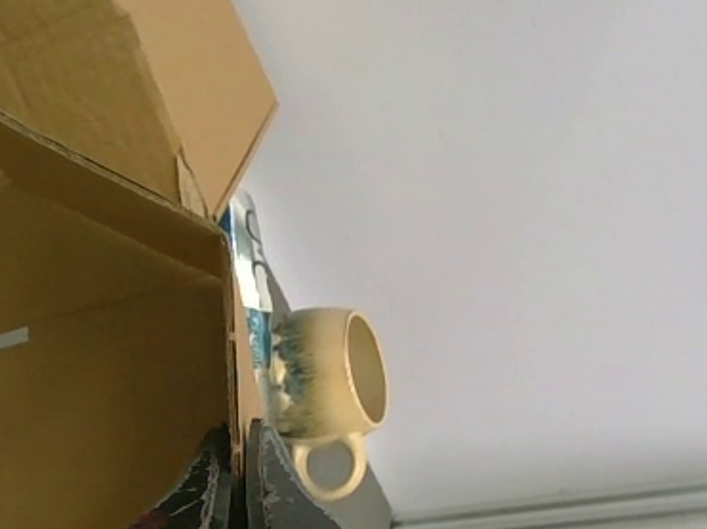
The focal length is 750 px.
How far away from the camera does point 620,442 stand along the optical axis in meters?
0.731

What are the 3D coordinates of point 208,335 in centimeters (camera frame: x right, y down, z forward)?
(-3.5, 1.7, 17.7)

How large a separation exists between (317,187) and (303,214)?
0.029 meters

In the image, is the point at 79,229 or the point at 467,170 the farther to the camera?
the point at 467,170

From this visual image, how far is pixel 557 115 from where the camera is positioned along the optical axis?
0.581 metres

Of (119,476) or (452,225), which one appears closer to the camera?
(119,476)

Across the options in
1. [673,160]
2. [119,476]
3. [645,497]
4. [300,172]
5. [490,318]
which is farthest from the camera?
[645,497]

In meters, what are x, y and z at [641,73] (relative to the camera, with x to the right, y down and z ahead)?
(0.197, -0.131, 0.558)

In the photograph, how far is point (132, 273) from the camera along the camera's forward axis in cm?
18.0

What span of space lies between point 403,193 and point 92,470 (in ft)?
1.561

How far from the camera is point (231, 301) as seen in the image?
0.151m

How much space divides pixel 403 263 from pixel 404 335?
7.7cm

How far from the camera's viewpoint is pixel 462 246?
2.119 feet

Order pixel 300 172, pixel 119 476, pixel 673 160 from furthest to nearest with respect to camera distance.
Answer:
1. pixel 300 172
2. pixel 673 160
3. pixel 119 476

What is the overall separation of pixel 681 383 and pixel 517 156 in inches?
10.37

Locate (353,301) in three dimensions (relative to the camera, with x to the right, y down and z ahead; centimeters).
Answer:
(-0.1, 3.5, 68.8)

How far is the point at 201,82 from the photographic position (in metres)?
0.461

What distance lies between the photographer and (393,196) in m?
0.631

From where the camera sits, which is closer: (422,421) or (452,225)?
(452,225)

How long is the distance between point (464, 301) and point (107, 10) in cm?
54.3

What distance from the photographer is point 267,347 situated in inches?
19.46

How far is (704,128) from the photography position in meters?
0.573

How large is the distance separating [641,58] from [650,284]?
0.186 metres
